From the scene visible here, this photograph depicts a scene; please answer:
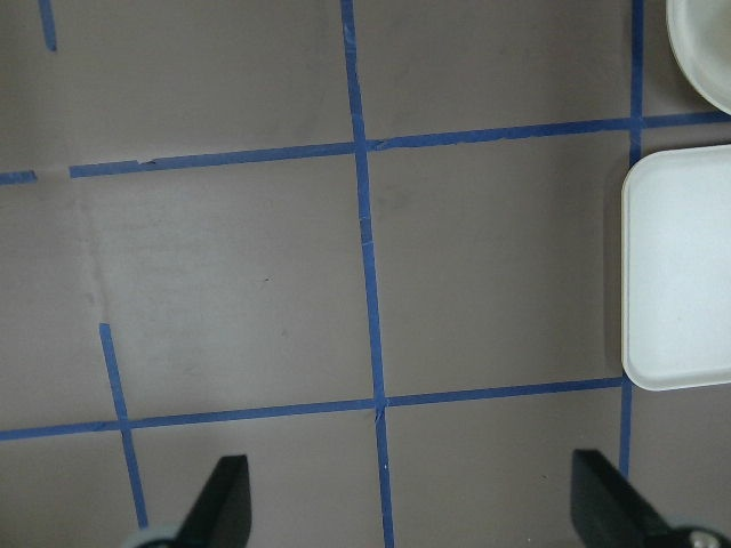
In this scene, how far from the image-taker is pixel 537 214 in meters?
0.47

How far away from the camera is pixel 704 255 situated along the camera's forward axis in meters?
0.47

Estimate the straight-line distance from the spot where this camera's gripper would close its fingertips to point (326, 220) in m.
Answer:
0.33

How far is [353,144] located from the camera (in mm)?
450

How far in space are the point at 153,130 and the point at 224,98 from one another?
0.07 metres

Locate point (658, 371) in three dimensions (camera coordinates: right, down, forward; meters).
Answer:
(0.272, 0.096, 0.500)

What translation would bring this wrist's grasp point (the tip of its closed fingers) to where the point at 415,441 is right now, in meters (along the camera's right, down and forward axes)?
(0.031, 0.106, 0.354)

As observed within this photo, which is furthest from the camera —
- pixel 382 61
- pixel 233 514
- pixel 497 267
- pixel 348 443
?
pixel 348 443

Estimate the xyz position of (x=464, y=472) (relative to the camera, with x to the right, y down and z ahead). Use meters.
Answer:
(0.091, 0.200, 0.523)

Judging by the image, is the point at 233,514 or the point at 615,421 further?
the point at 615,421

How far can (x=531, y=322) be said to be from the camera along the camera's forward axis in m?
0.49

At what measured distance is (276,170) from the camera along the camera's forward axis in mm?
453

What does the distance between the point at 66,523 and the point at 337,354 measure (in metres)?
0.33

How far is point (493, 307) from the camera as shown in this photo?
0.48 m

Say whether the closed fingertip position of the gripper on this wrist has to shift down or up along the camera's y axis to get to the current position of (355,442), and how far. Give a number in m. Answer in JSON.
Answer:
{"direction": "down", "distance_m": 0.107}

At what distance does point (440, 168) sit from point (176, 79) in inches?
9.13

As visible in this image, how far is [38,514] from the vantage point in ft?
1.72

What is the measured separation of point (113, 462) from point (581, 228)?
49.5 centimetres

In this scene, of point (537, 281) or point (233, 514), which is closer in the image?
point (233, 514)

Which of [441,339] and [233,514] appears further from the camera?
[441,339]

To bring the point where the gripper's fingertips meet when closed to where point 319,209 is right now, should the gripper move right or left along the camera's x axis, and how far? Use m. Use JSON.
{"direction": "left", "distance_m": 0.057}

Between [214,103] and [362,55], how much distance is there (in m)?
0.13

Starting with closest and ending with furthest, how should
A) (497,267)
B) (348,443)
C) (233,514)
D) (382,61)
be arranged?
1. (233,514)
2. (382,61)
3. (497,267)
4. (348,443)

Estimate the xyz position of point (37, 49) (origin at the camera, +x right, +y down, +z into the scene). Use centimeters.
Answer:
(-27.4, -18.0, 42.8)

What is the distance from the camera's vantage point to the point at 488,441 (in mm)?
516

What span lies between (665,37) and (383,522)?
0.52 metres

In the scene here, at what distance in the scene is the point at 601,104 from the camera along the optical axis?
1.463 ft
